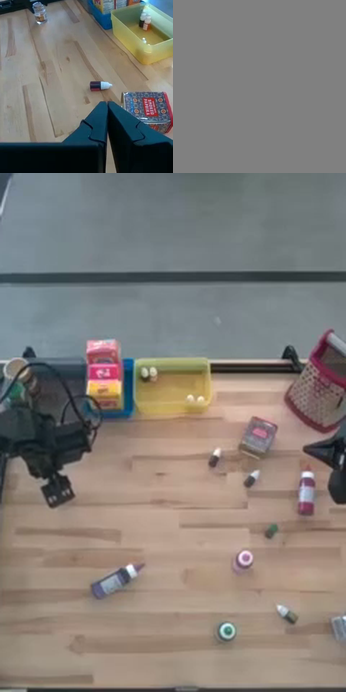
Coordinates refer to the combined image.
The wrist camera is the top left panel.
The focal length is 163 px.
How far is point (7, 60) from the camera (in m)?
0.45
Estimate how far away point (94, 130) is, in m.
0.07
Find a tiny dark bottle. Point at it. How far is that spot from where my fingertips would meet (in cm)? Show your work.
Where the fingertips would meet: at (109, 111), depth ≈ 10.9 cm
Tiny dark bottle: at (99, 85), depth ≈ 35.2 cm
Forward = object depth - fingertip depth = 35.2 - 10.9 = 24.3 cm
Right of the fingertips ≈ 0.2 cm
Down from the fingertips ≈ -1.3 cm
Straight-line distance = √(forward² + right² + down²) = √(24.3² + 0.2² + (-1.3)²) = 24.3 cm
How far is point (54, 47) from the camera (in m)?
0.47
